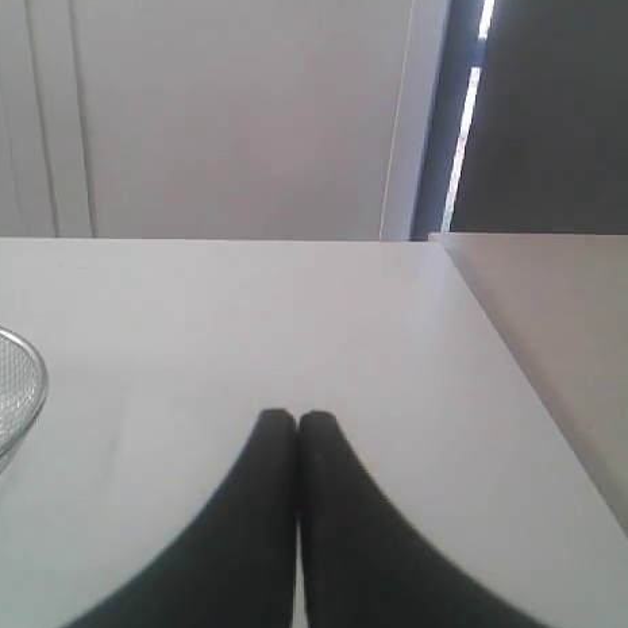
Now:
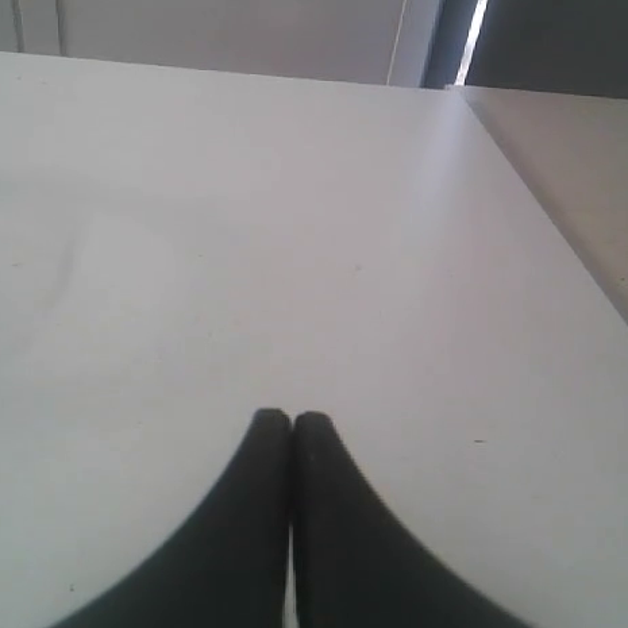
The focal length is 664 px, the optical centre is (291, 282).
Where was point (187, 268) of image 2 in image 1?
[213, 447]
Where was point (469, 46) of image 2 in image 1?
[451, 192]
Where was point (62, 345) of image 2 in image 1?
[115, 531]
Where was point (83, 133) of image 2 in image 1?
[119, 318]
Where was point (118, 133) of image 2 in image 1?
[149, 315]
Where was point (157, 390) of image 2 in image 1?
hidden
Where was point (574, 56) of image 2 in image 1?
[546, 189]
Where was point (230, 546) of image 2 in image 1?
on the gripper
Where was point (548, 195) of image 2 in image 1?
[522, 344]
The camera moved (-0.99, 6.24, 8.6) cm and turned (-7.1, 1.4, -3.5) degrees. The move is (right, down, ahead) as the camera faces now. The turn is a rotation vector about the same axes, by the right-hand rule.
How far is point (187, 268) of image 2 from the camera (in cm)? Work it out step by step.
Match in image 1: (213, 447)
Lens distortion: small
With the camera's turn undone = (213, 447) rotated by (7.1, -1.4, 3.5) degrees = (191, 357)
Disparity in y = 357 - 268 = 89 px
Pixels from centre = 357 - 282 = 75 px
Depth = (focal length * move down - pixels from centre * move ahead) / disparity = (664 * 6.24 - 75 * 8.6) / 89 = (4143.36 - 645) / 89 = 3498.36 / 89 = 39.3 cm
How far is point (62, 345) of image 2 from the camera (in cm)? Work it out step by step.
Match in image 1: (115, 531)
Lens distortion: small
With the camera's turn undone = (115, 531) rotated by (7.1, -1.4, 3.5) degrees = (92, 431)
Disparity in y = 431 - 345 = 86 px
Pixels from centre = 431 - 282 = 149 px
Depth = (focal length * move down - pixels from centre * move ahead) / disparity = (664 * 6.24 - 149 * 8.6) / 86 = (4143.36 - 1281.4) / 86 = 2861.96 / 86 = 33.3 cm
